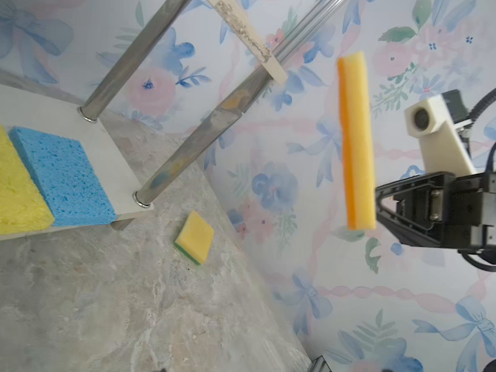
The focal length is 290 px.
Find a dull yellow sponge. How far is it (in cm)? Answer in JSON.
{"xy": [194, 239], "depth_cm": 59.6}
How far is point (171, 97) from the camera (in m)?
0.763
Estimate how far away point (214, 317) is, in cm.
54.2
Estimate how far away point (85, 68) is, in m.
0.578
